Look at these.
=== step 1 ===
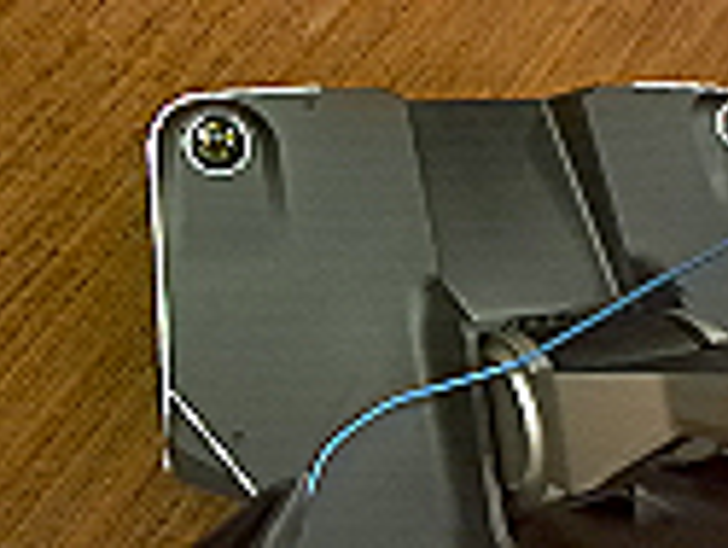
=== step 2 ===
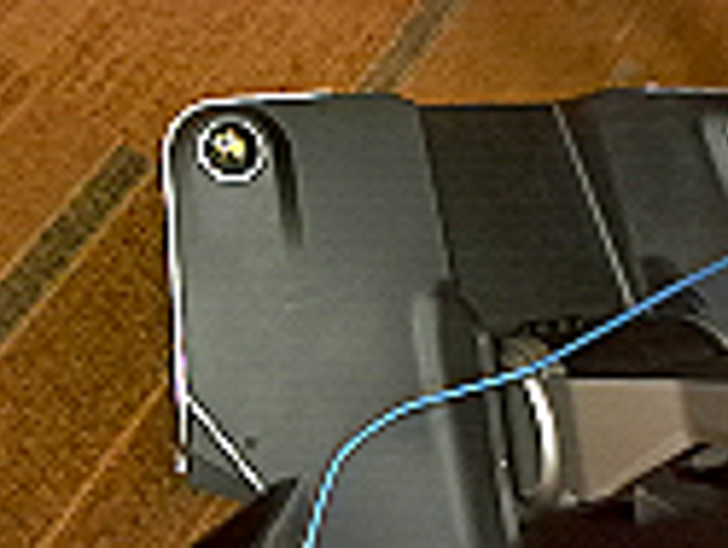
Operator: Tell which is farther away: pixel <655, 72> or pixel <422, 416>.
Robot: pixel <655, 72>
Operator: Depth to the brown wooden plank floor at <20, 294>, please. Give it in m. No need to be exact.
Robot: 0.66
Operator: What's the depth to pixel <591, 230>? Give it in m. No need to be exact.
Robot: 0.53
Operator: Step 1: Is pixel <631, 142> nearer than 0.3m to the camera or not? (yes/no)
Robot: No
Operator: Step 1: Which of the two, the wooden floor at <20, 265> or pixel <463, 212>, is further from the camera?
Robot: wooden floor at <20, 265>
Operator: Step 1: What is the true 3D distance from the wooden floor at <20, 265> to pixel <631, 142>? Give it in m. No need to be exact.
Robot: 0.72
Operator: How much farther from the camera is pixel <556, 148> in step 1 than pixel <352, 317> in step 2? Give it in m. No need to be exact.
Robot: 0.13
